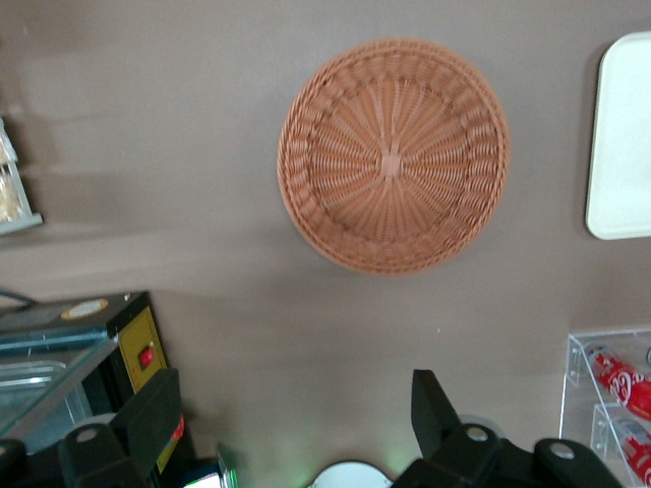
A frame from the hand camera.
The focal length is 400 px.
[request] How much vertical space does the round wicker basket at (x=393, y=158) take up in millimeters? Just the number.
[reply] 55
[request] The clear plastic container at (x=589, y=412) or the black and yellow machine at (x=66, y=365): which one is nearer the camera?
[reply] black and yellow machine
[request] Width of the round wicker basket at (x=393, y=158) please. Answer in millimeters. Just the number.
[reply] 291
